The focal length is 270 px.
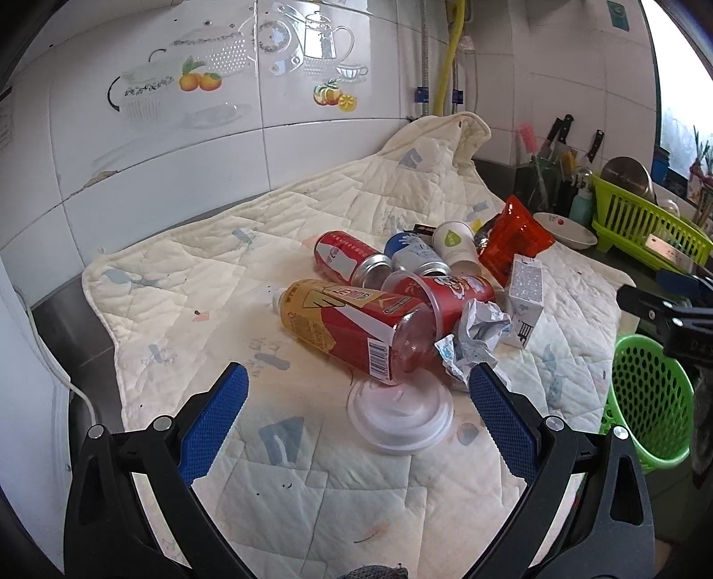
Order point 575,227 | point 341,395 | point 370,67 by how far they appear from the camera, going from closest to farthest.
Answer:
1. point 341,395
2. point 370,67
3. point 575,227

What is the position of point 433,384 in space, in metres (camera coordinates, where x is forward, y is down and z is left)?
(0.225, 0.085, -0.066)

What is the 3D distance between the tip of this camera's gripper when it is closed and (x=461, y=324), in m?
0.105

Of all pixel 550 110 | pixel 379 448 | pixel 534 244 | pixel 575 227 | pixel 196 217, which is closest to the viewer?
pixel 379 448

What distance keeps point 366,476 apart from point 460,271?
0.882 ft

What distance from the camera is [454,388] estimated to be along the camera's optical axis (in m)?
0.234

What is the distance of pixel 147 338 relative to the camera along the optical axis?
29.2cm

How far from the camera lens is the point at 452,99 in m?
0.571

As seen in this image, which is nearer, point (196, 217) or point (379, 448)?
point (379, 448)

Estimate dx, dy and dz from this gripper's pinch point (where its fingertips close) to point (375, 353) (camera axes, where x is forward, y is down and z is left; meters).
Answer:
(0.073, 0.015, -0.013)

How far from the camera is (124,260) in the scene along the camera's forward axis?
0.258 meters

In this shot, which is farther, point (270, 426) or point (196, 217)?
point (196, 217)

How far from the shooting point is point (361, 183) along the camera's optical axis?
0.490 m

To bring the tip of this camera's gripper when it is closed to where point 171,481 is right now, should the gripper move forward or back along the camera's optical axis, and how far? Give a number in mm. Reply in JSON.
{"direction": "back", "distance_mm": 89}

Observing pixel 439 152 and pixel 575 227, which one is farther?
pixel 575 227

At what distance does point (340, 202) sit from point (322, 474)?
0.418 metres

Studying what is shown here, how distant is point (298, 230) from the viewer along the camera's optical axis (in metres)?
0.434

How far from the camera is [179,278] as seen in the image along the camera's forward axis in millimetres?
329

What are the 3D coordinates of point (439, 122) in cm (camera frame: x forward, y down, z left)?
(46.8, -33.5, -16.4)

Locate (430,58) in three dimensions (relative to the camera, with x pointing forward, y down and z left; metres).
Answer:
(0.475, -0.554, -0.174)

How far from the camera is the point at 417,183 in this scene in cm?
48.0

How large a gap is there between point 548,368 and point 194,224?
1.541 ft

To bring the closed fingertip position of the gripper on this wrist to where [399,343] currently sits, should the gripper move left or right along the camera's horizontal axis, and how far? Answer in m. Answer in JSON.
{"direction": "right", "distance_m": 0.030}

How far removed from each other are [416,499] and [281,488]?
0.102 m

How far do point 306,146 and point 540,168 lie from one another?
0.680m

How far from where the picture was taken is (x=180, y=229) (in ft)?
1.000

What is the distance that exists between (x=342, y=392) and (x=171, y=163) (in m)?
0.361
